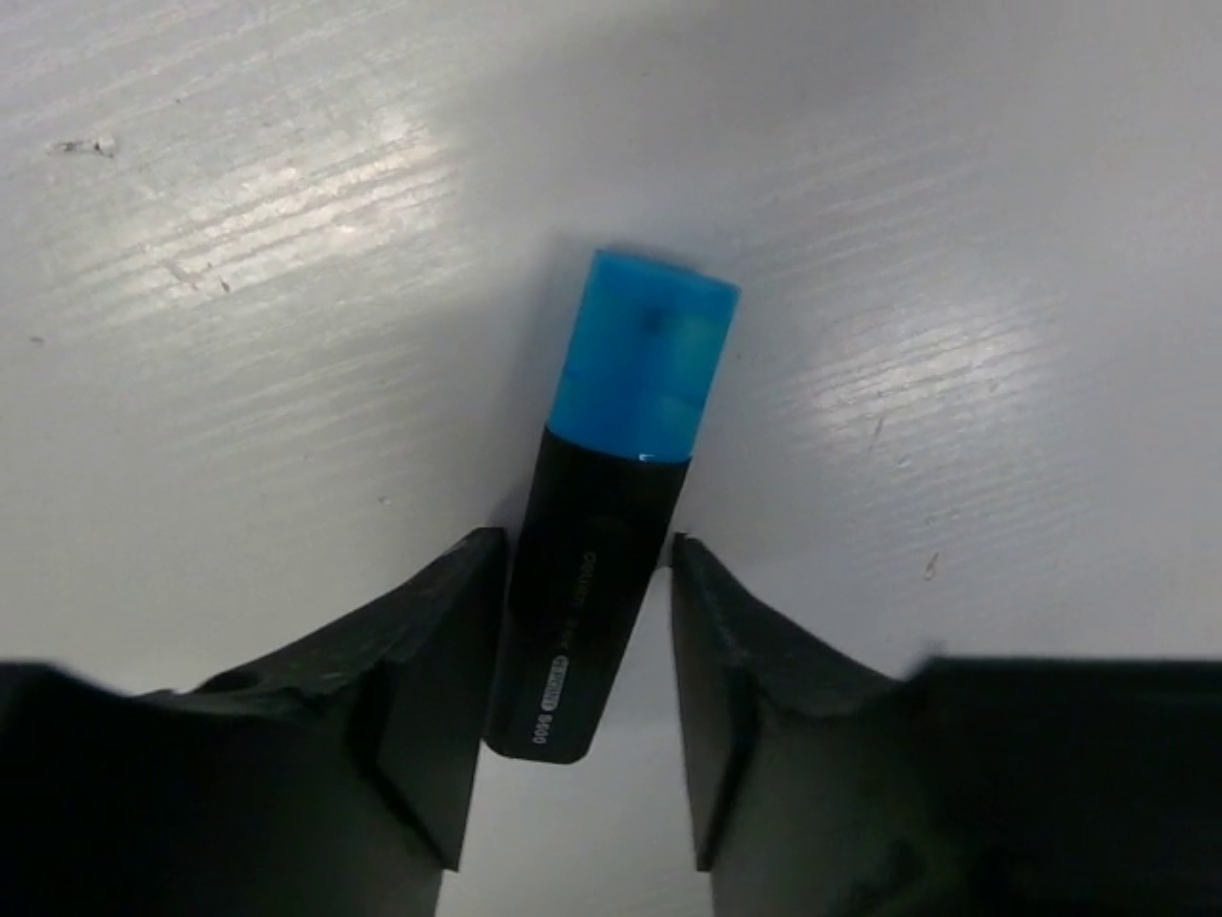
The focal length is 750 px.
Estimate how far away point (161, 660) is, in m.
0.15
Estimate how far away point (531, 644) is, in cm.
14.2
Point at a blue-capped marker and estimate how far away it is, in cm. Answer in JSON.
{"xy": [652, 329], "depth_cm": 12.1}
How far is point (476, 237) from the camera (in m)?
0.13
